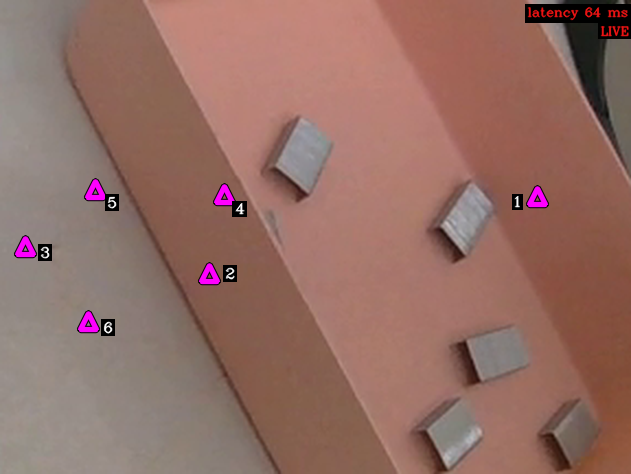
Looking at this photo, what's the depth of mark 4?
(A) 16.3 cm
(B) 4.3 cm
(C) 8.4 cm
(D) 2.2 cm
A
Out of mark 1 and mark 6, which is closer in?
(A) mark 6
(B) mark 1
A
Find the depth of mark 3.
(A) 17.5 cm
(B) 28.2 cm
A
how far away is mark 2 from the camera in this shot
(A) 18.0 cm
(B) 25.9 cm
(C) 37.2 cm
A
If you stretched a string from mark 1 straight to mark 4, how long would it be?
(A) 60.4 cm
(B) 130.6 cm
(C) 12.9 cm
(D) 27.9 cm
C
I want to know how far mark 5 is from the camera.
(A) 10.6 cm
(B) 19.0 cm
B
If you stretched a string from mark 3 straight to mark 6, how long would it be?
2.0 cm
